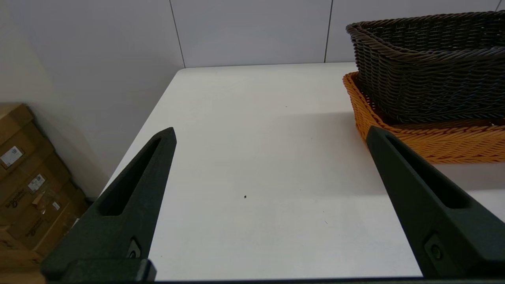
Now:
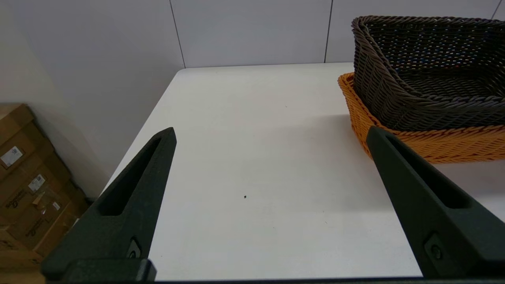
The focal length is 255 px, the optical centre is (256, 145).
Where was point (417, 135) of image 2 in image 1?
[418, 133]
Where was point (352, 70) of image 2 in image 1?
[356, 69]
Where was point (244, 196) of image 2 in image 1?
[244, 196]
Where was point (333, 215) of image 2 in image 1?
[335, 215]
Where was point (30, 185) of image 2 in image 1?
[29, 185]
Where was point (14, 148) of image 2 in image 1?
[14, 148]
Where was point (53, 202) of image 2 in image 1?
[53, 202]
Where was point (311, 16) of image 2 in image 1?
[311, 15]
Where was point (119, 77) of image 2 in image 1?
[119, 76]
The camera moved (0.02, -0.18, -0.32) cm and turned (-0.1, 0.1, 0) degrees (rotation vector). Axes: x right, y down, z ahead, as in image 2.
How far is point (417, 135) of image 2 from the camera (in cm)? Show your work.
Match in image 1: (418, 133)
Lens distortion: small
Corrected for the turn = (418, 133) rotated by (0.1, -0.1, 0) degrees = (417, 133)
Parallax in y = 133 - 135 = -2 px, too small to triangulate
Depth by eye ≈ 32.4 cm
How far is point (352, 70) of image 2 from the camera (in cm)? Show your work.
Match in image 1: (356, 69)
Lens distortion: small
Corrected for the turn = (356, 69) rotated by (0.1, -0.1, 0) degrees = (356, 69)
Parallax in x = 356 - 352 = 4 px, too small to triangulate
Depth by eye ≈ 66.9 cm
